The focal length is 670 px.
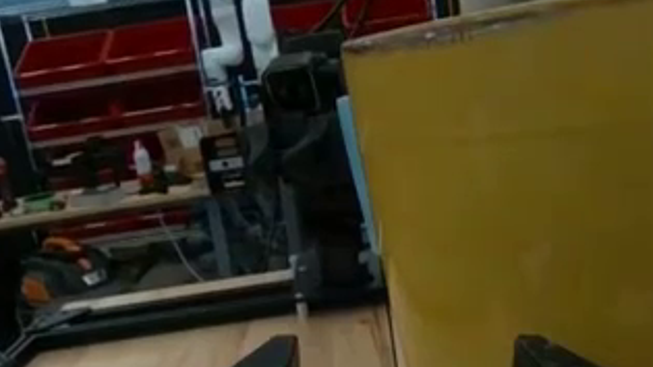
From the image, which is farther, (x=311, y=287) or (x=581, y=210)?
(x=311, y=287)

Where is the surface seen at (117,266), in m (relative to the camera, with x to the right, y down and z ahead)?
(-1.057, 0.426, 3.425)

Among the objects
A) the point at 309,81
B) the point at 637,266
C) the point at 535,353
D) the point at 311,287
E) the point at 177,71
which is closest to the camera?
the point at 535,353

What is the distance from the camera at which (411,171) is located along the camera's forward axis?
0.423ft

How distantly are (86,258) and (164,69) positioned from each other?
1287mm

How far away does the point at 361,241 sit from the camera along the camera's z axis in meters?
0.76

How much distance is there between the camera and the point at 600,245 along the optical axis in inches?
4.54

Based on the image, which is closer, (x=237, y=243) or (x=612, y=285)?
(x=612, y=285)

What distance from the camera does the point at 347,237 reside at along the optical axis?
2.481 feet

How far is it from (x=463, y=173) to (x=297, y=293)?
2.155 feet

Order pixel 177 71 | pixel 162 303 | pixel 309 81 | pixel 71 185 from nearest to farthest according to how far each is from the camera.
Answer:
pixel 309 81
pixel 162 303
pixel 71 185
pixel 177 71

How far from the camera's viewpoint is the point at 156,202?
2507 millimetres

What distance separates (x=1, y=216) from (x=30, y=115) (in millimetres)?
1077

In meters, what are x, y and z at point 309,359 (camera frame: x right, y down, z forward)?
(-0.015, 0.165, 0.616)

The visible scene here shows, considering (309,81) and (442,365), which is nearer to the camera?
(442,365)

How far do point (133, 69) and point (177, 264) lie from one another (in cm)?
104.2

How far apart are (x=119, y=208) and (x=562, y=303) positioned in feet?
8.22

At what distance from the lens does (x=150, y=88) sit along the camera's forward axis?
3.68 metres

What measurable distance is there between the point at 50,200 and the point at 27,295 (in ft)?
1.39

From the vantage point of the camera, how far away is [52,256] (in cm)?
265.2

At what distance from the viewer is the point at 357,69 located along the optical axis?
0.14 m

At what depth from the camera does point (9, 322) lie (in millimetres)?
2743

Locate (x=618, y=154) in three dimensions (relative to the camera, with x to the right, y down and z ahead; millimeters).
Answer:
(49, -5, 111)
